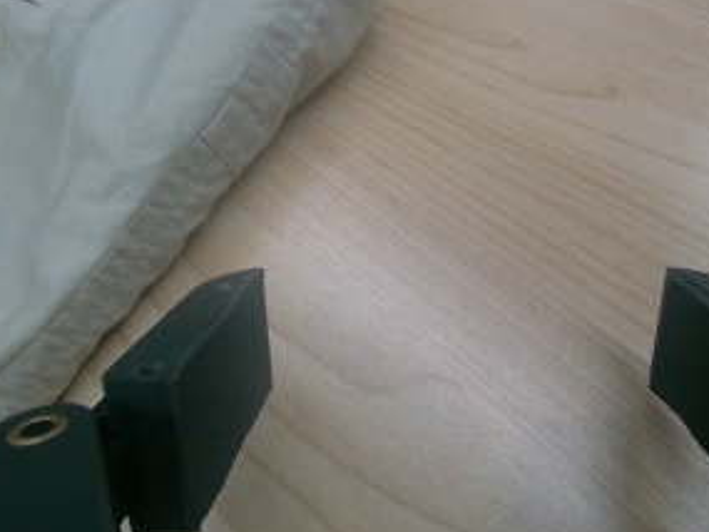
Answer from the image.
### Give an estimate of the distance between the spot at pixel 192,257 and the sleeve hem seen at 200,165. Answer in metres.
The distance is about 0.023 metres.

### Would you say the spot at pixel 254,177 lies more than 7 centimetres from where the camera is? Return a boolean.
true

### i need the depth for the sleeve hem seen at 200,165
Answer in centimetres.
12.4 centimetres from the camera.

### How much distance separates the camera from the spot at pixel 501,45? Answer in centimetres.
Looks like 15.9 centimetres.

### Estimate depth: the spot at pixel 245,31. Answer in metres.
Around 0.128 metres.

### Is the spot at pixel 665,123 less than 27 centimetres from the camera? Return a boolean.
true

